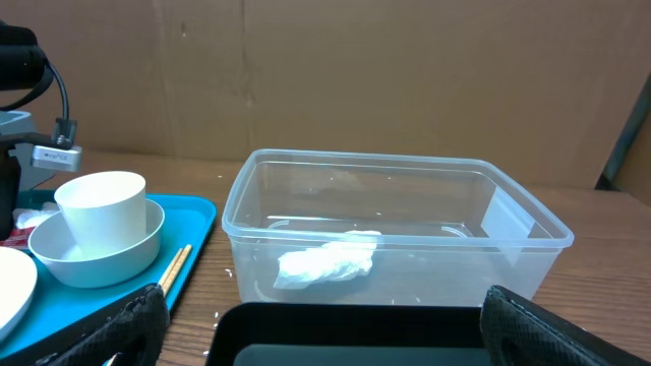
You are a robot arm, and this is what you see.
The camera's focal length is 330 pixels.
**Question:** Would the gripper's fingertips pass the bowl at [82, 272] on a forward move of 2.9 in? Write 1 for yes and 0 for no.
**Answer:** 0

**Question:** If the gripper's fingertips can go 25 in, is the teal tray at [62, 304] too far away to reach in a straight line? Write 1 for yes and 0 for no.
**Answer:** 0

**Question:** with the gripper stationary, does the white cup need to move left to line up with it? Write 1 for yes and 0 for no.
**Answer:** 0

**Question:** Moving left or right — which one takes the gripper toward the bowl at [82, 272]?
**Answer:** left

